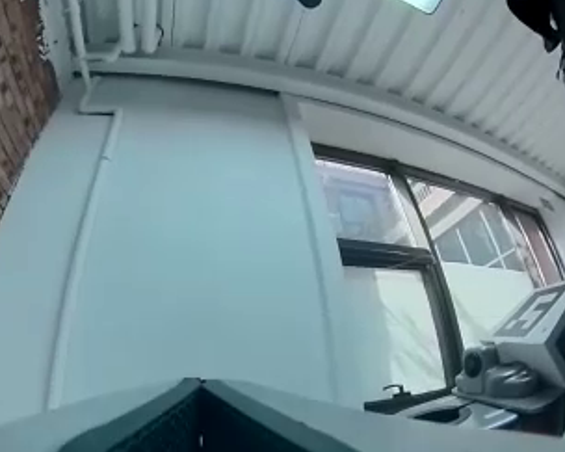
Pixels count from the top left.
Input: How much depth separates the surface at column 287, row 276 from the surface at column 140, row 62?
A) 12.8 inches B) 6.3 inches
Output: A) 12.8 inches
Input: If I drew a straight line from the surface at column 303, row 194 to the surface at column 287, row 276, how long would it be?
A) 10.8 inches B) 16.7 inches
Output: B) 16.7 inches
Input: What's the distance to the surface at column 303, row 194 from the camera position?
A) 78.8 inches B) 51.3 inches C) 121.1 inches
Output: B) 51.3 inches
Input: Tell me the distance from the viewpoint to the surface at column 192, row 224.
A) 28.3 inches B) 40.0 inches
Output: B) 40.0 inches
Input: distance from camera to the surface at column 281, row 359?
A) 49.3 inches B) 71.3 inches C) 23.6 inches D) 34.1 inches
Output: D) 34.1 inches
